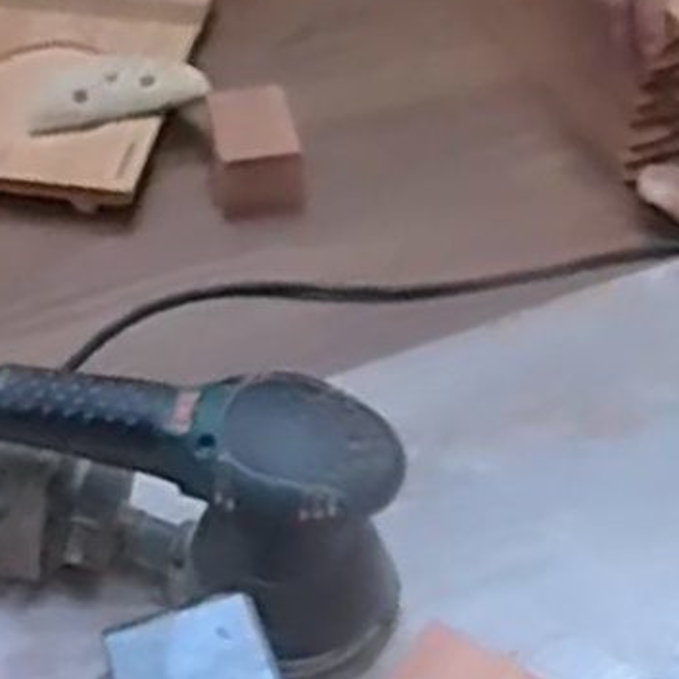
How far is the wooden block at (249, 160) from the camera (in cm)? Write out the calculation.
Edges: (255, 86), (255, 218)
Physical size ~ 8.6 cm
Size in pixels = 218 - 86 = 132 px
Focal length ~ 1430 px
Distance from the camera = focal length * physical size / size in pixels = 1430 * 8.6 / 132 = 93.2 cm
